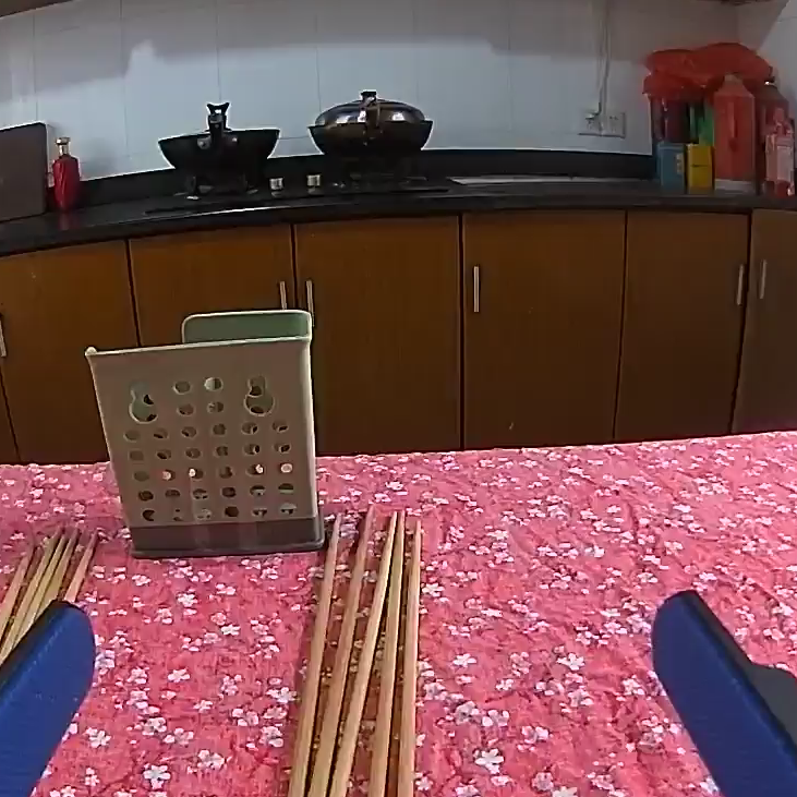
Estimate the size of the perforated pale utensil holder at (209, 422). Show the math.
Actual size ≈ 15.6 cm
Edge pixels: (197, 315), (212, 556)
Size in the image = √((212 - 197)² + (556 - 315)²) = 241 px
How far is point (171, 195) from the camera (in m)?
1.82
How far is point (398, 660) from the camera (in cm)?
32.7
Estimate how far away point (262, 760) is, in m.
0.27
